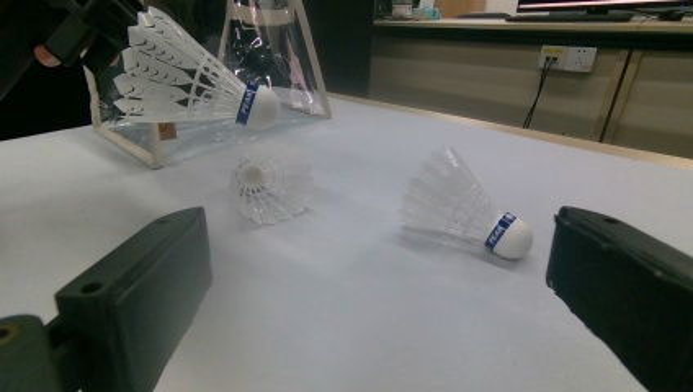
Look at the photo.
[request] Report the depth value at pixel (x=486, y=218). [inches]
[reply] roughly 8.8 inches
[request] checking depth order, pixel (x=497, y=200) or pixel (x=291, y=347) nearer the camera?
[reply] pixel (x=291, y=347)
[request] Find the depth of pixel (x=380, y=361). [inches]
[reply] roughly 6.4 inches
